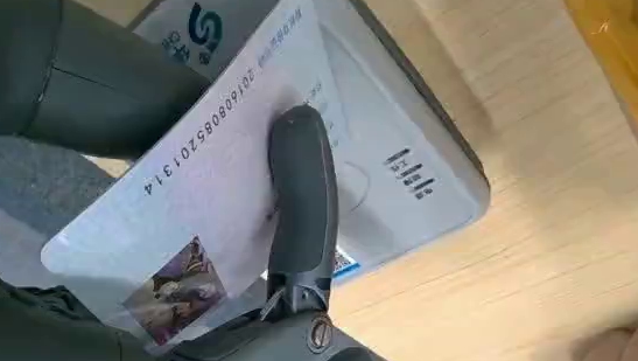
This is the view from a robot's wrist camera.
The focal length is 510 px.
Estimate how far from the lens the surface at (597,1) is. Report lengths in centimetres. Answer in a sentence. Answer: In this image, the depth of the surface at (597,1) is roughly 10.6 cm.
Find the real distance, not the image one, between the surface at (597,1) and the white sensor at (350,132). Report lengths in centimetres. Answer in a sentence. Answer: Going straight from the surface at (597,1) to the white sensor at (350,132) covers 7.5 cm.
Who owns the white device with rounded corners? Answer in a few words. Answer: Can't tell from the photo
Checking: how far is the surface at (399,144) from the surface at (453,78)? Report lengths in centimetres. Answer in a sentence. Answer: The segment joining the surface at (399,144) and the surface at (453,78) has a length of 4.0 cm.
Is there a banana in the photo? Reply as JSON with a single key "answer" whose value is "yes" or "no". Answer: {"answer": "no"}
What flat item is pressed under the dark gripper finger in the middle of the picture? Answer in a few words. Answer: A card with printed numbers
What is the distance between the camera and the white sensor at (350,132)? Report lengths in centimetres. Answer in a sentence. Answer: From the lens, the white sensor at (350,132) is about 16.3 cm away.
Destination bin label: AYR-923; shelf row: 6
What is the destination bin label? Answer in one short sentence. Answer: The destination bin label is AYR-923.
